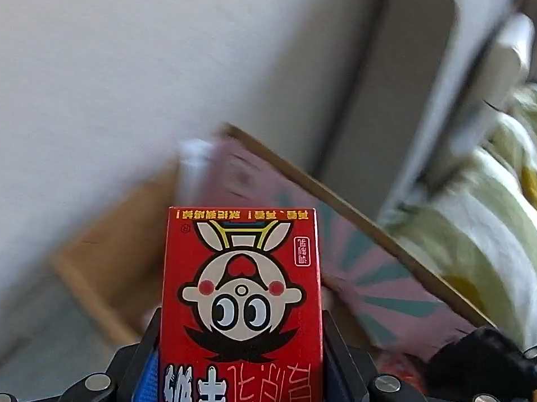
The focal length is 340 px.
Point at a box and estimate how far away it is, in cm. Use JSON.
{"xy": [98, 258], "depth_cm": 25.5}
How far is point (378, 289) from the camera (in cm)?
25.7
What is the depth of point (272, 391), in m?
0.093
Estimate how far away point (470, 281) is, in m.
0.430
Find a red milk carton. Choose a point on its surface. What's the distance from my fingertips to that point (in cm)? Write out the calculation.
Where the fingertips would meet: at (240, 339), depth ~ 13.1 cm
Red milk carton: at (242, 336), depth ~ 10.0 cm
Forward = object depth - fingertip depth = 10.0 - 13.1 = -3.1 cm
Right of the fingertips ~ 0.0 cm
Down from the fingertips ~ -0.9 cm
Total distance = sqrt(forward**2 + right**2 + down**2) = sqrt((-3.1)**2 + 0.0**2 + (-0.9)**2) = 3.2 cm
